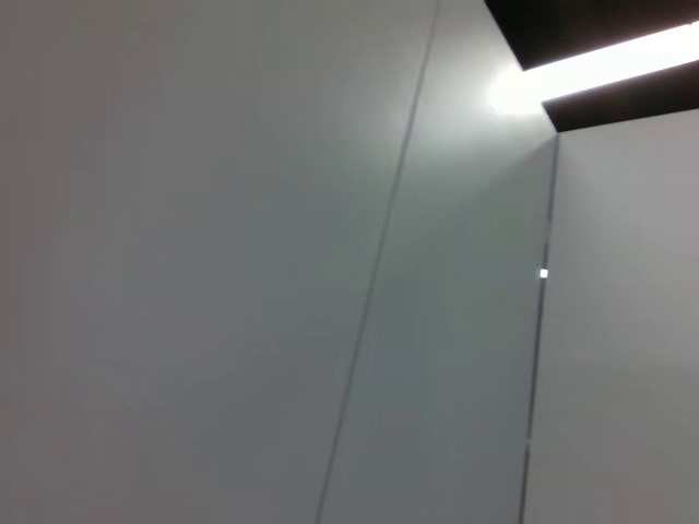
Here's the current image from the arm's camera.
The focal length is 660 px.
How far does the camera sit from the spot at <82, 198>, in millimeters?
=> around 401 millimeters
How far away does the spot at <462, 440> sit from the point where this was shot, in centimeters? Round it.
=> around 77 centimeters
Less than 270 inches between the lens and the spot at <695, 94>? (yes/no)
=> yes
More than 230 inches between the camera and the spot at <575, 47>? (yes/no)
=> no
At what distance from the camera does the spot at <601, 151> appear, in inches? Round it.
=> around 43 inches
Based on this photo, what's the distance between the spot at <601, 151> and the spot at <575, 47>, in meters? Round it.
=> around 2.01 meters
